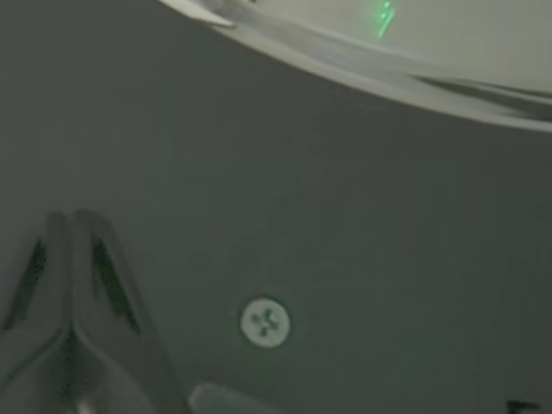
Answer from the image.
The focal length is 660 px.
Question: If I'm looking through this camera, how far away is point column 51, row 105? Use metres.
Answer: Approximately 0.108 meters

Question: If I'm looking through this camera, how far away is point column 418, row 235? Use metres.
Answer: Approximately 0.128 meters

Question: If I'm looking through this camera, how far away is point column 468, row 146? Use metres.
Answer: Approximately 0.141 meters

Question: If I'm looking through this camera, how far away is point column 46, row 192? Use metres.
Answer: Approximately 0.104 meters

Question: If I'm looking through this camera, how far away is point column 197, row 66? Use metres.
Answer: Approximately 0.124 meters

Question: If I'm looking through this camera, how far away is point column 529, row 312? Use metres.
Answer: Approximately 0.130 meters

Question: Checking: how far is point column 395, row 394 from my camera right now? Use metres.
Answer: Approximately 0.118 meters

